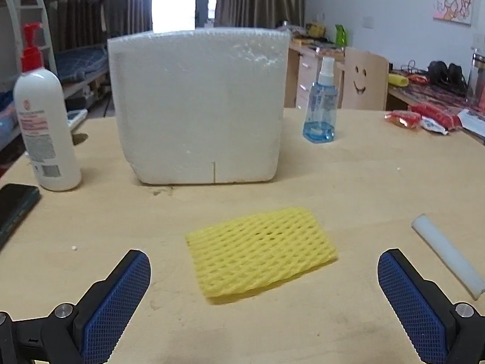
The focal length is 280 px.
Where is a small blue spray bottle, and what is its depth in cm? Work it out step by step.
Location: (319, 127)
Endpoints: (309, 98), (337, 101)
Apparent size = √((337 − 309)² + (101 − 98)²) = 28 px
True size ≈ 4.2 cm
Depth = focal length × true size / apparent size = 280 × 4.2 / 28 = 42.0 cm
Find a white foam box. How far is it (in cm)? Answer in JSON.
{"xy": [197, 98], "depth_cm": 24.8}
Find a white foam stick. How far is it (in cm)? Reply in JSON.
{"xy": [456, 262], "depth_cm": 19.7}
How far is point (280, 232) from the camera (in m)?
0.222
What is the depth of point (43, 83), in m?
0.208
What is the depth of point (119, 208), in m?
0.255
